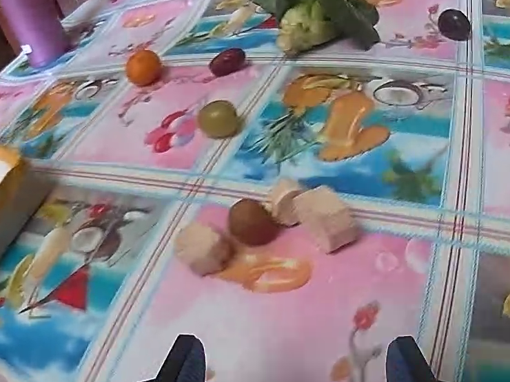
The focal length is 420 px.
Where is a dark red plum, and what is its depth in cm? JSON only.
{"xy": [229, 61], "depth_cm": 30.8}
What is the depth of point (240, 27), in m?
0.376
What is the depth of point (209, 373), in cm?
16.9
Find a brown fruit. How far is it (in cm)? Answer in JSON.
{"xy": [251, 222], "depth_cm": 19.3}
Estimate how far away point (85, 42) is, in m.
0.465
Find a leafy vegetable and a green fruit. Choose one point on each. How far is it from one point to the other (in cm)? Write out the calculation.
Leafy vegetable: pixel (314, 9), depth ≈ 29.6 cm
Green fruit: pixel (219, 118), depth ≈ 25.3 cm
Difference in the image plane ≈ 12.0 cm
Depth difference = 29.6 - 25.3 = 4.3 cm
Total distance = √(difference in the image plane² + depth difference²) = √(12.0² + 4.3²) = 12.7 cm
